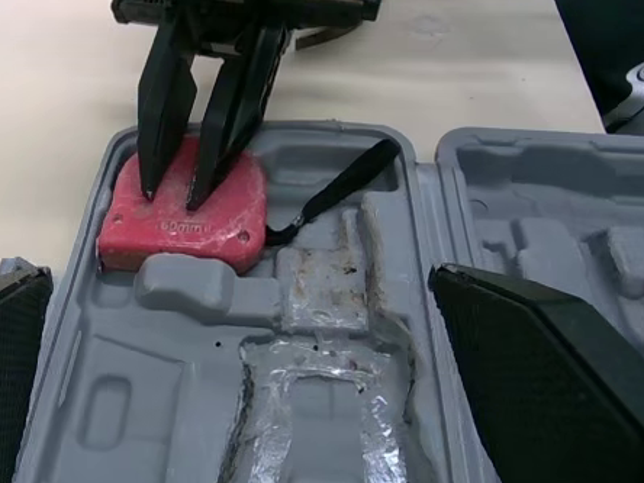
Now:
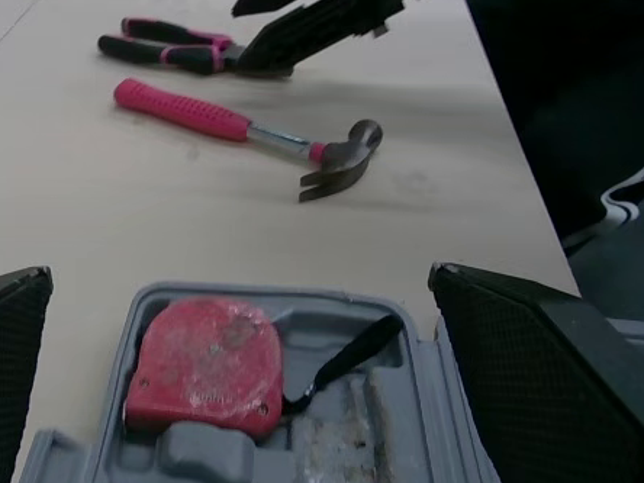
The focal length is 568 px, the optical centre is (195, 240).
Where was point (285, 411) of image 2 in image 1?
[269, 240]
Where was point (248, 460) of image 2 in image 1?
[228, 287]
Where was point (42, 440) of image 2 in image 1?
[7, 269]
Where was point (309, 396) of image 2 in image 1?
[296, 227]
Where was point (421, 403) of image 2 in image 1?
[415, 222]
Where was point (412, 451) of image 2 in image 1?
[404, 270]
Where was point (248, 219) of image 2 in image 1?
hidden
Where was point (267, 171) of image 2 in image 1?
hidden
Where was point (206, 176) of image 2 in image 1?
hidden
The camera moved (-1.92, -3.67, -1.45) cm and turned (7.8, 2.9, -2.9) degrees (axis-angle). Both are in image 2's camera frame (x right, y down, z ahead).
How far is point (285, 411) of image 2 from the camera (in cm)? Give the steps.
In image 1: (269, 240)
Lens distortion: small
Without the rotation = (269, 240) rotated by (-7.8, -2.9, 2.9) degrees = (238, 321)
Shift in y = 321 − 411 = -90 px
Pixels from centre = 321 − 240 = 81 px
Depth = (focal length × move down − pixels from centre × move ahead) ÷ shift = (568 × (-3.67) − 81 × (-1.45)) ÷ (-90) = (-2084.56 − (-117.45)) ÷ (-90) = -1967.11 ÷ (-90) = 21.9 cm
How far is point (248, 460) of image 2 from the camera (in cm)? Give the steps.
In image 1: (228, 287)
Lens distortion: small
Without the rotation = (228, 287) rotated by (-7.8, -2.9, 2.9) degrees = (195, 367)
Shift in y = 367 − 460 = -93 px
Pixels from centre = 367 − 240 = 127 px
Depth = (focal length × move down − pixels from centre × move ahead) ÷ shift = (568 × (-3.67) − 127 × (-1.45)) ÷ (-93) = (-2084.56 − (-184.15)) ÷ (-93) = -1900.41 ÷ (-93) = 20.4 cm
